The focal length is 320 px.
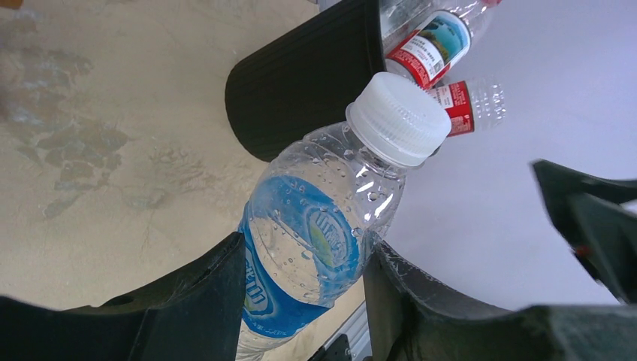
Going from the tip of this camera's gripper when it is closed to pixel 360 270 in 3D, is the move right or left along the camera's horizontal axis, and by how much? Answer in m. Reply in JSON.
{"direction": "right", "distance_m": 0.021}

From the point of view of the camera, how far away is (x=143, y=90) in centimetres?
39.4

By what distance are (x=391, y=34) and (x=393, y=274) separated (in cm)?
32.0

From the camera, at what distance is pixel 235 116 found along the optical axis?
1.593 feet

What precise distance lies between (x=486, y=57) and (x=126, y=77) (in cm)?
60.6

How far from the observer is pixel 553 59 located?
1.834 ft

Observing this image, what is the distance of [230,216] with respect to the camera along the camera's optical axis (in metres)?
0.49

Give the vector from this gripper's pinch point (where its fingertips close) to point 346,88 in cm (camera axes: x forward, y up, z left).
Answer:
(20.4, 12.8, -3.3)

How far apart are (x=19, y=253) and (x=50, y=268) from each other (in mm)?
28

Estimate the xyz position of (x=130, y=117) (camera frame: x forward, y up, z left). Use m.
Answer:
(0.378, 0.078, 0.227)

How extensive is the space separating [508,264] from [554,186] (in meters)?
0.40

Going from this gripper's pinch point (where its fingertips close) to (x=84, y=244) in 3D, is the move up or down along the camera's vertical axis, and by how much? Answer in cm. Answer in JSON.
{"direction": "down", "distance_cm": 3.8}

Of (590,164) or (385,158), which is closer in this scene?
(385,158)

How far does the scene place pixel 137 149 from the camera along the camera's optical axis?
38.2 cm

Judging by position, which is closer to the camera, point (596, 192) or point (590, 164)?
point (596, 192)

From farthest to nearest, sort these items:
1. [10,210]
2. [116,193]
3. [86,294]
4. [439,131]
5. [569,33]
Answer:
1. [569,33]
2. [116,193]
3. [86,294]
4. [10,210]
5. [439,131]

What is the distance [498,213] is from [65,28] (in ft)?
2.42

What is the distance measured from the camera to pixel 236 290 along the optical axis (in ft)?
0.36

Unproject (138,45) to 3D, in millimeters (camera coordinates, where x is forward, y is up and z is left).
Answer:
(394, 170, 227)

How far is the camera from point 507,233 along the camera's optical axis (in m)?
0.65

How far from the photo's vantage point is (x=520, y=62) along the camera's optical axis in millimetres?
586

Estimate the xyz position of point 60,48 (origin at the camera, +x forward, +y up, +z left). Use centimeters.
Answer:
(32.8, 13.9, 27.0)

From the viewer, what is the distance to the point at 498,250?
0.67 meters

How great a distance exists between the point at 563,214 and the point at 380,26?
265mm

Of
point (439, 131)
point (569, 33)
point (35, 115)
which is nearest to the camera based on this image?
point (439, 131)

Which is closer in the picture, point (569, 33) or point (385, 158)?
point (385, 158)

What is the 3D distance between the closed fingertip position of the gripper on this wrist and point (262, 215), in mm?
35
